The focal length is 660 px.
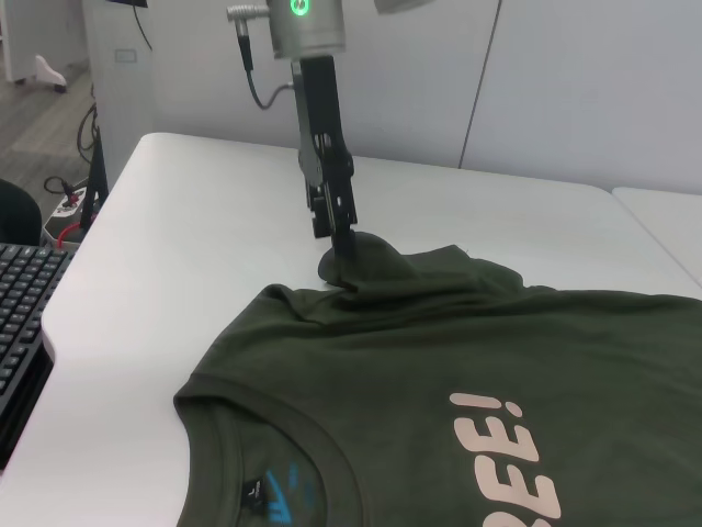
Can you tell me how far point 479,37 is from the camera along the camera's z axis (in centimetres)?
74.2

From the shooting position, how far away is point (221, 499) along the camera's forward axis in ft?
1.18

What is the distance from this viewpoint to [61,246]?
1657mm

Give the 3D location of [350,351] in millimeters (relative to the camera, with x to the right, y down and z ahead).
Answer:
(-5, 63, 483)

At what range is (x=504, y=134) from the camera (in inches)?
31.95

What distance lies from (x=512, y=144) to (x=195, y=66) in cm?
38.7

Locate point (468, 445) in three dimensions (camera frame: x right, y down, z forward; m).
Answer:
(0.070, 0.113, 0.420)

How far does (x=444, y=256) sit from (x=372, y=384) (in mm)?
188

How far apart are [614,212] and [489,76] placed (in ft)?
0.71

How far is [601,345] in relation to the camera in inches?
21.42

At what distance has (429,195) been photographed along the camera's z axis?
2.466 feet

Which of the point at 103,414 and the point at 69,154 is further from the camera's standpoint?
the point at 69,154

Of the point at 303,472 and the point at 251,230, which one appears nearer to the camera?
the point at 303,472

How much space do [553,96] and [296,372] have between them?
504mm

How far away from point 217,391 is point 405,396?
0.12 metres

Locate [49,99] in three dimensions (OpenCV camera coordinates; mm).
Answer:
(-1219, -657, 2662)

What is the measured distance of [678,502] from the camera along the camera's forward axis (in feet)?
1.34

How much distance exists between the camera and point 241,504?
1.176ft

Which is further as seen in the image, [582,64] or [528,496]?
[582,64]

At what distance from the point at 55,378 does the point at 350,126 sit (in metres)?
0.49

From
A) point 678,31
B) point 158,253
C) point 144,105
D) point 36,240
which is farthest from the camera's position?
point 144,105

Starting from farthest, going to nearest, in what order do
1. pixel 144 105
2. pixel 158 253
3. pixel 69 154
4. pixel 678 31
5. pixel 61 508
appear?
pixel 69 154 > pixel 144 105 > pixel 678 31 > pixel 158 253 > pixel 61 508

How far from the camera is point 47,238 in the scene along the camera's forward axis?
5.605ft
